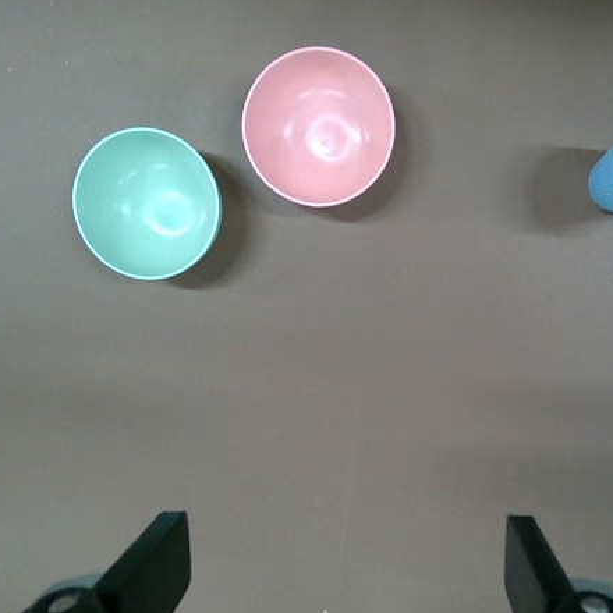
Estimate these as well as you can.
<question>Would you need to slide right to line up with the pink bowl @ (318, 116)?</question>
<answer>nope</answer>
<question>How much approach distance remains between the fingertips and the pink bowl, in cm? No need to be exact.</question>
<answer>roughly 38 centimeters</answer>
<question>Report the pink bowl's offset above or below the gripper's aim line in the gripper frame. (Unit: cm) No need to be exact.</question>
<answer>up by 22 centimeters</answer>
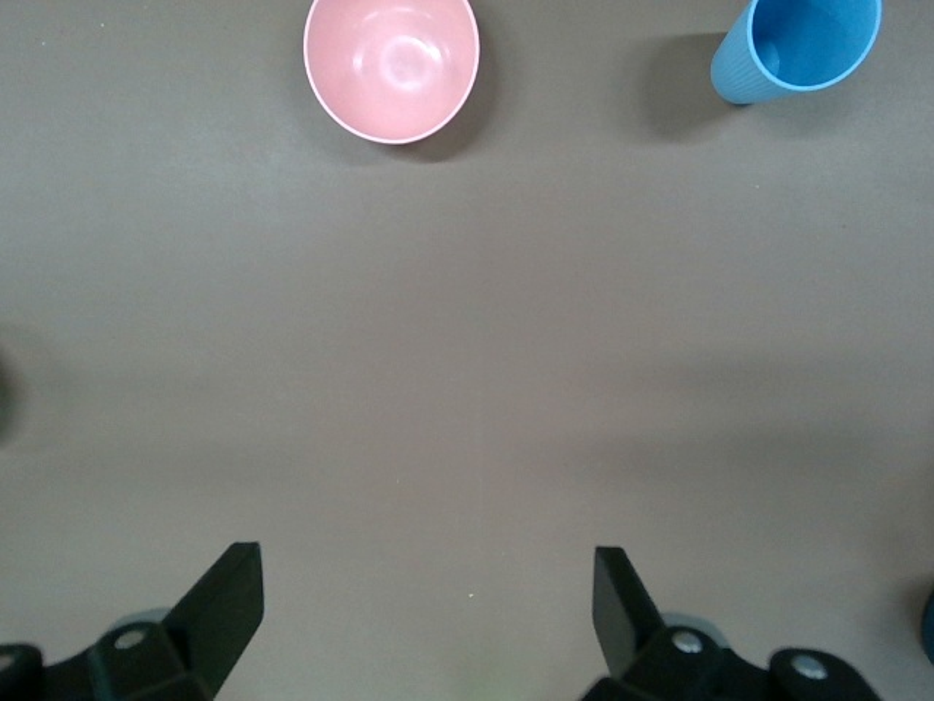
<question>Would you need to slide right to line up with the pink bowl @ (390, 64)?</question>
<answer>nope</answer>
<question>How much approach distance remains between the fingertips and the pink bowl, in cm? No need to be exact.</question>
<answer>roughly 34 centimeters</answer>
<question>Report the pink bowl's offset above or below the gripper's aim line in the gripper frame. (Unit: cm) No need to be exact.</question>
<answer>up by 26 centimeters</answer>
